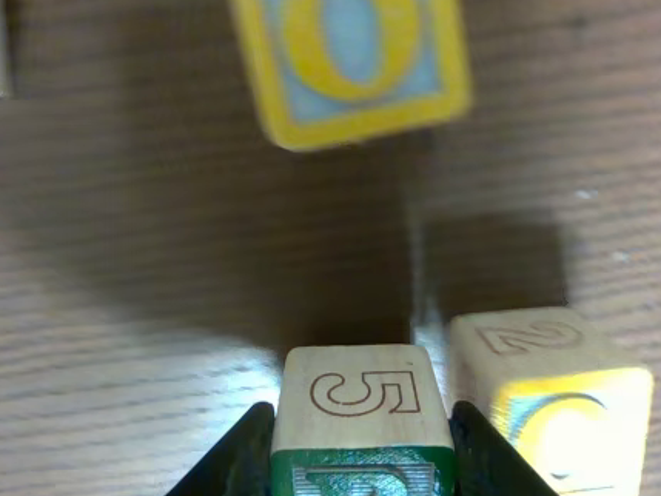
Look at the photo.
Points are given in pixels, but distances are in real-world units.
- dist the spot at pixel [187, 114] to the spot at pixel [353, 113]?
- 42 mm
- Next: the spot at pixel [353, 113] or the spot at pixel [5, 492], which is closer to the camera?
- the spot at pixel [353, 113]
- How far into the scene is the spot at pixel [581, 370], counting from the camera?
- 88 mm
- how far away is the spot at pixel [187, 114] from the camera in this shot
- 100 mm
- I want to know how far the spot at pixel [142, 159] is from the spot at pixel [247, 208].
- 23 mm
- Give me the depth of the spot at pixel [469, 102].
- 102 mm
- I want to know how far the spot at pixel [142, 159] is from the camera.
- 102 mm
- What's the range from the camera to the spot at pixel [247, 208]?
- 105 mm
